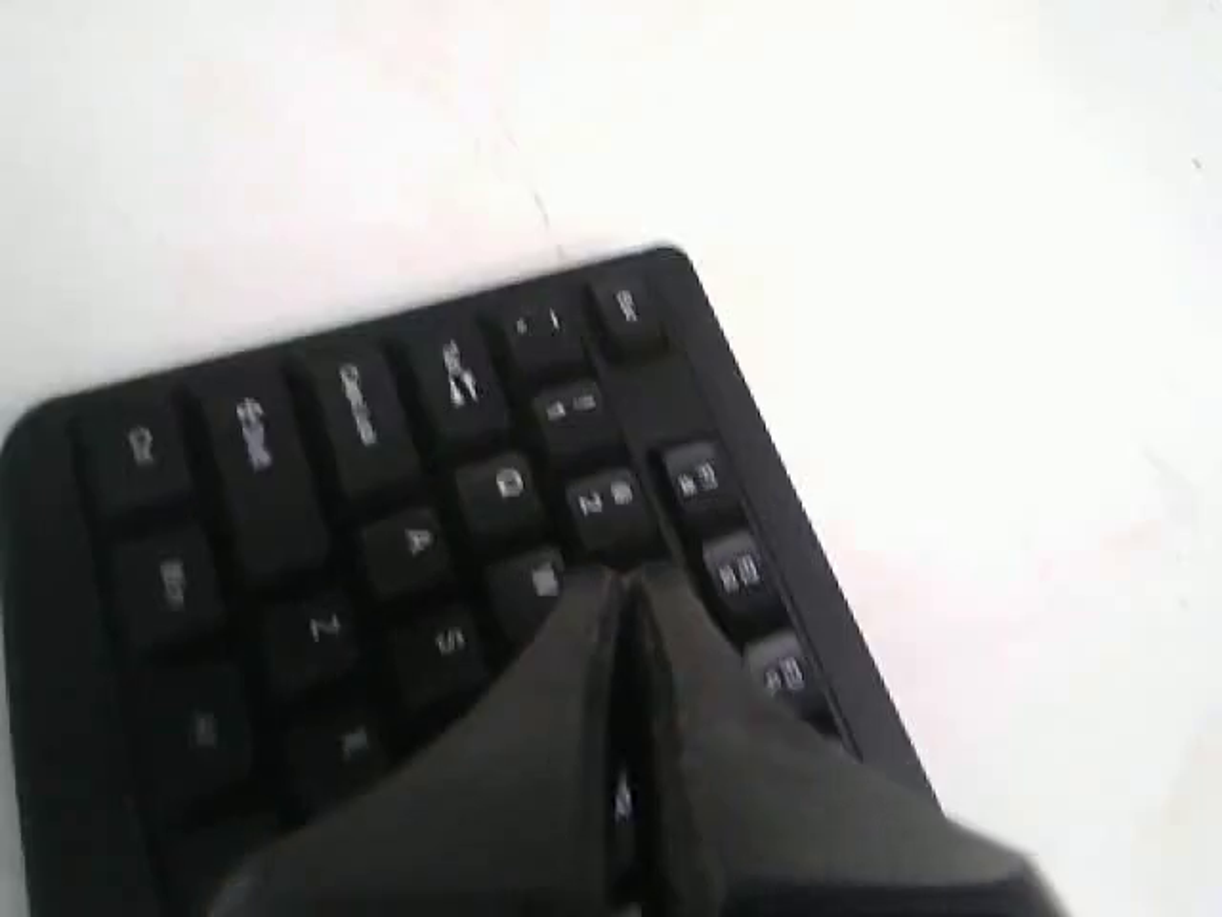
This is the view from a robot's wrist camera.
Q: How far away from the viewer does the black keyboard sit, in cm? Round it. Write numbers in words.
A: sixteen centimetres
